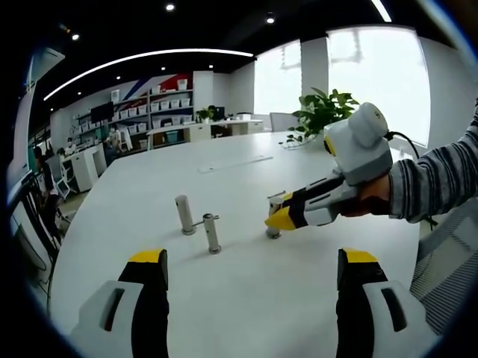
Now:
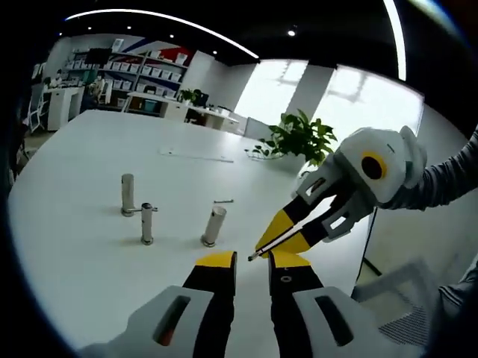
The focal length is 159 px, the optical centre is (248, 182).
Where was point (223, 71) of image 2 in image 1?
[227, 79]
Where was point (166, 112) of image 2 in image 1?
[190, 136]
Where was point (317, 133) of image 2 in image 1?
[339, 103]
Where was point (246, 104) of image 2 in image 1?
[262, 102]
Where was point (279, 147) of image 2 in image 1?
[310, 129]
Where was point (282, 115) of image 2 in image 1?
[300, 98]
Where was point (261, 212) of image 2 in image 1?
hidden
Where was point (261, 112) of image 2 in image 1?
[279, 104]
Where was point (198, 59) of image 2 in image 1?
[198, 78]
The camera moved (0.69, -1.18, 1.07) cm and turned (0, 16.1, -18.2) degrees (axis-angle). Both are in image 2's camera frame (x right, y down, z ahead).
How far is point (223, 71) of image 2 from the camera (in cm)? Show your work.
Match in image 1: (227, 79)
Lens distortion: too large to triangulate
Depth by eye ~ 475.7 cm
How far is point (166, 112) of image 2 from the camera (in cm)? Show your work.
Match in image 1: (190, 136)
Lens distortion: too large to triangulate
Depth by eye ~ 228.0 cm
